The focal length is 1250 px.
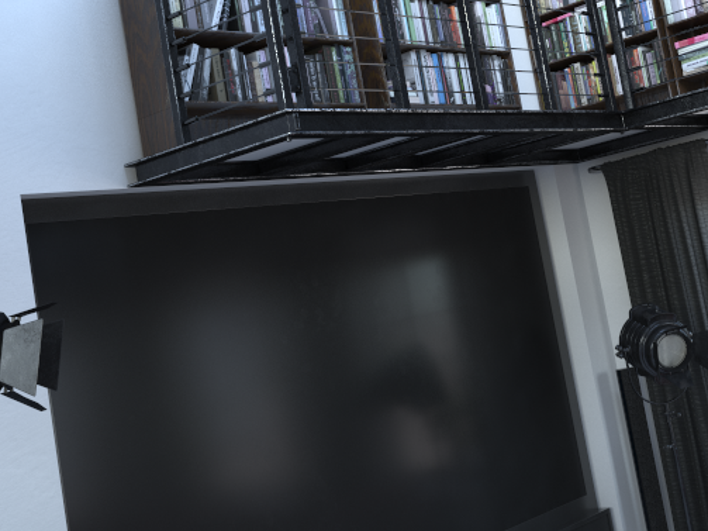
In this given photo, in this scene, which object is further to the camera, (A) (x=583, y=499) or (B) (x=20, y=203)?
(A) (x=583, y=499)

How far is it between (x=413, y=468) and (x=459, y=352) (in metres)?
0.68

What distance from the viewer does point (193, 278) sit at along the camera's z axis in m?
5.33

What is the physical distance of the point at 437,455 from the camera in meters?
6.21

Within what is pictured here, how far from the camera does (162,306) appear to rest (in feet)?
17.0

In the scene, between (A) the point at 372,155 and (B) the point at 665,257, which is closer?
(A) the point at 372,155

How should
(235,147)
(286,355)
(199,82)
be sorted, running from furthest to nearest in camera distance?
(286,355), (199,82), (235,147)

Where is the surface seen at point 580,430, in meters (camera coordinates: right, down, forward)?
(1.28, 0.93, 7.07)

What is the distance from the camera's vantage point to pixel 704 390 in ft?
22.2

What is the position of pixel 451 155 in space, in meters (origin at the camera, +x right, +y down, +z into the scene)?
(0.47, -0.54, 6.07)

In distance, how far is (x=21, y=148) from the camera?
472cm

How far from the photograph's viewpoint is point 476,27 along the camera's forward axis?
6.35 meters

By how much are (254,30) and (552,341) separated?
2741mm

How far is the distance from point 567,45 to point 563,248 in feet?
3.82

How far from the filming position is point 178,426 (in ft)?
16.9

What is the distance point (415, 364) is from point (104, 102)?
2089mm

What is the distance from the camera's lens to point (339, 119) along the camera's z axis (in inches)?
180

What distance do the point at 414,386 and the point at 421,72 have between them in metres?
1.53

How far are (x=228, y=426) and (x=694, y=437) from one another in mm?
2799

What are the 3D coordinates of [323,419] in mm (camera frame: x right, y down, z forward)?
(-131, 681, 5720)

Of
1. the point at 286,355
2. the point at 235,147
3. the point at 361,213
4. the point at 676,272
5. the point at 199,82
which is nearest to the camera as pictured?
the point at 235,147

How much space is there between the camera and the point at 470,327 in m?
6.54

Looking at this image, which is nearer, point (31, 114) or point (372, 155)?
point (31, 114)
